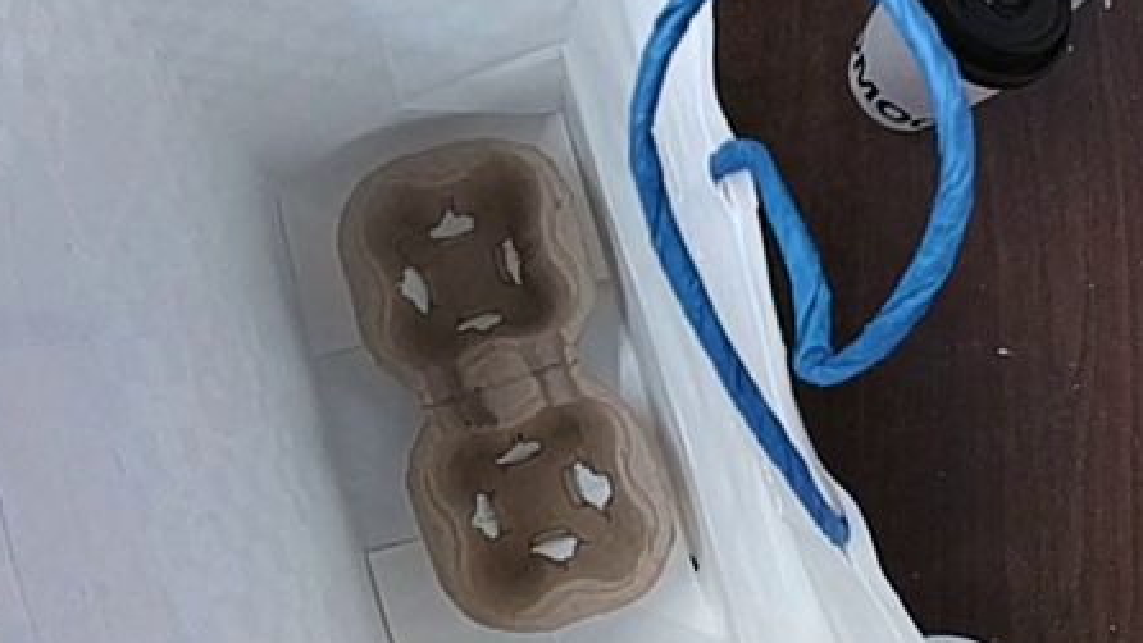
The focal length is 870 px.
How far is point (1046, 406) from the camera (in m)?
0.444
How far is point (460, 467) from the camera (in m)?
0.379
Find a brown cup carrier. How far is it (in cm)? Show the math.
Pixel: (539, 480)
Edge pixels: (426, 153), (581, 617)
Size in pixels = sqrt((581 - 426)^2 + (617 - 153)^2) = 489 px
Physical size ≈ 21.5 cm
Distance from the camera = focal length * physical size / size in pixels = 870 * 21.5 / 489 = 38.3 cm
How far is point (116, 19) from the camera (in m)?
0.214
